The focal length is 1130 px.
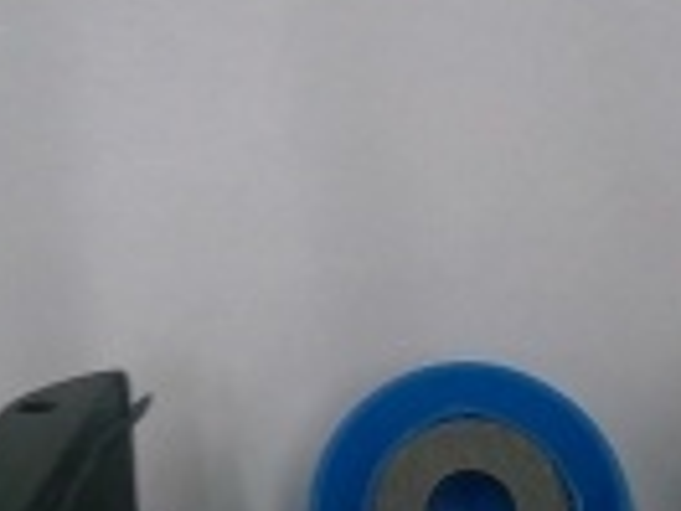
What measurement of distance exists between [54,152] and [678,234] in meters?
0.07

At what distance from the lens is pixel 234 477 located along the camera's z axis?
108mm

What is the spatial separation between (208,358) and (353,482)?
21mm

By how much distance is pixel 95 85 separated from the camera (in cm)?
12.4

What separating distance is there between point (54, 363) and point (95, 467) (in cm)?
3.5

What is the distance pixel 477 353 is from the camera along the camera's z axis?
112 mm

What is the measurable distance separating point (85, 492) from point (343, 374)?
39 mm

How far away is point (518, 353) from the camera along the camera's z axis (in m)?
0.11

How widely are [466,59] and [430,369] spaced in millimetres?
37

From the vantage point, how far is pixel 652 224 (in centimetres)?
11.6

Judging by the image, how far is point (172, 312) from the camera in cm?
11.4

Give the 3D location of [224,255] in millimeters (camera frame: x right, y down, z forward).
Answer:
(-12, 0, 116)

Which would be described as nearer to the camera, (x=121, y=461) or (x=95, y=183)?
(x=121, y=461)

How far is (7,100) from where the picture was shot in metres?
0.12

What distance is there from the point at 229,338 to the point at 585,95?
0.150ft

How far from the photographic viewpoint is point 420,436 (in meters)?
0.10

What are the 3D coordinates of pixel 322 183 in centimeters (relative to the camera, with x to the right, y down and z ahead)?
(-0.2, -0.7, 11.9)

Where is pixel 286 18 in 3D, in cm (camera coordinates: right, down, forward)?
(-0.6, -2.6, 12.6)

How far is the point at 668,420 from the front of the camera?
0.11m
